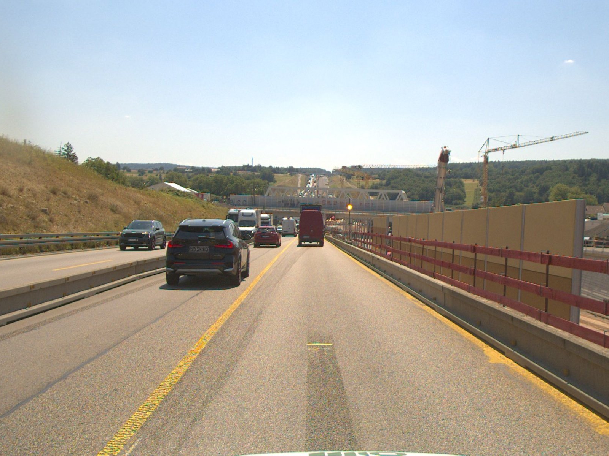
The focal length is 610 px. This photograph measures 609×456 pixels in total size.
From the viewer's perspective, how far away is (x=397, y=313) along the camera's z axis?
10962mm

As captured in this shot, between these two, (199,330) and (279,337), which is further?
(199,330)

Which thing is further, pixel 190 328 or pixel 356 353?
pixel 190 328

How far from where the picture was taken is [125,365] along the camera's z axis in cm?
669

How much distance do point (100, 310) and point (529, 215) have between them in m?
18.2

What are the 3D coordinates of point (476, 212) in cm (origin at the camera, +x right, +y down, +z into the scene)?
(898, -76, 3182)

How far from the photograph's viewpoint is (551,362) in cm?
637

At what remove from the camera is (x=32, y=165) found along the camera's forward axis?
55962mm

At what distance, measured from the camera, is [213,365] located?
6756 mm

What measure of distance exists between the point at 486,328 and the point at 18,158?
5381 centimetres

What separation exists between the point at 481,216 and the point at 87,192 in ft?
145

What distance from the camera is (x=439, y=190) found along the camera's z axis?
67990mm

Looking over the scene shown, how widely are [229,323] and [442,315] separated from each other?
372cm

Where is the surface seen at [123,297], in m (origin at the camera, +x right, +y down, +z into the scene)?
(-3.79, 1.39, 13.03)

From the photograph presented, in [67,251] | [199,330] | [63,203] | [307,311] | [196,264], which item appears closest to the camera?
[199,330]

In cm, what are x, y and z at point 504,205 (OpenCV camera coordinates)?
(894, -97, 2718)

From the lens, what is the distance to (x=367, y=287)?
619 inches

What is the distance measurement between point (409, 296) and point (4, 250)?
19.7 metres

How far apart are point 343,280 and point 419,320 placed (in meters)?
7.48

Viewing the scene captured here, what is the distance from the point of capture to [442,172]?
67.2 meters

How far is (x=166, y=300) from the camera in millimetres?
12438

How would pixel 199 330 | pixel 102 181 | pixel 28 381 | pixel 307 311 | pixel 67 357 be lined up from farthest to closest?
pixel 102 181 → pixel 307 311 → pixel 199 330 → pixel 67 357 → pixel 28 381

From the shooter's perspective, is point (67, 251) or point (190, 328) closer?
point (190, 328)
